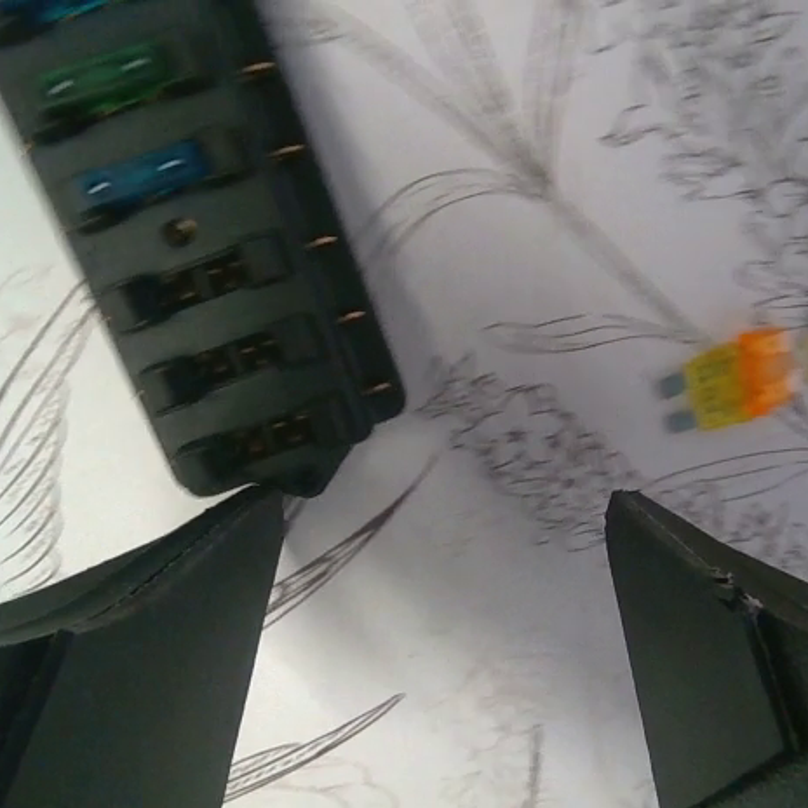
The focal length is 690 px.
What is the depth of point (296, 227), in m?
0.13
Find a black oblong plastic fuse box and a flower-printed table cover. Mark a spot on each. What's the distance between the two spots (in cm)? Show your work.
Black oblong plastic fuse box: at (154, 108), depth ≈ 12.5 cm
Flower-printed table cover: at (585, 187), depth ≈ 14.7 cm
Gap across the image ≈ 8.4 cm
Depth gap = 14.7 - 12.5 = 2.2 cm
Distance = sqrt(gap across the image^2 + depth gap^2) = sqrt(8.4^2 + 2.2^2) = 8.7 cm
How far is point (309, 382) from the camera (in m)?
0.14
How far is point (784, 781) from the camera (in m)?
0.07
